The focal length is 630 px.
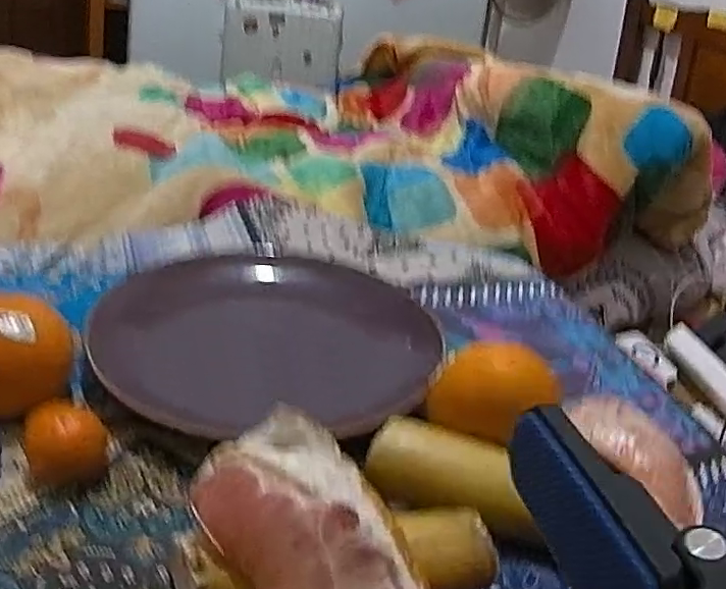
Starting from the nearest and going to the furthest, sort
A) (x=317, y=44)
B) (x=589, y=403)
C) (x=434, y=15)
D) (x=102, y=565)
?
(x=102, y=565), (x=589, y=403), (x=317, y=44), (x=434, y=15)

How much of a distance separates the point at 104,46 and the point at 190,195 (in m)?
1.673

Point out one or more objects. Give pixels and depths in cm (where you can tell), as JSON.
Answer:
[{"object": "empty purple plate", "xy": [265, 343], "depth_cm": 34.6}, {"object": "bunched colourful blanket", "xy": [255, 156]}]

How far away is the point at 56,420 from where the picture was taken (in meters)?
0.232

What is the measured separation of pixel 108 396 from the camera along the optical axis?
11.55 inches

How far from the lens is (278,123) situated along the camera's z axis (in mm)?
1025

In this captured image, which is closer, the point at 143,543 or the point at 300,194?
the point at 143,543

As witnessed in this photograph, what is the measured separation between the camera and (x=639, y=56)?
1.631 meters

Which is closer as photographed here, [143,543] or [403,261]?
[143,543]

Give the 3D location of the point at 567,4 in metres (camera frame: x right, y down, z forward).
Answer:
(0.733, -0.956, 1.901)

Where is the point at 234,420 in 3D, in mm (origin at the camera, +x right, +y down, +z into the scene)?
(-58, 59, 284)

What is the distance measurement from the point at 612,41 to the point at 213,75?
135.5 centimetres

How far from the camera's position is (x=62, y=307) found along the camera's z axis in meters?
0.351

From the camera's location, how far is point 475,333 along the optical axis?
1.322ft

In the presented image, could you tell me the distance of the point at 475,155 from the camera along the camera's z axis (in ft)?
2.859

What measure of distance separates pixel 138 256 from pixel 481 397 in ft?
1.208

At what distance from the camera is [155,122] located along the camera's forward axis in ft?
2.594

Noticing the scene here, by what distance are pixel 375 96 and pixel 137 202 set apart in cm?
75.8
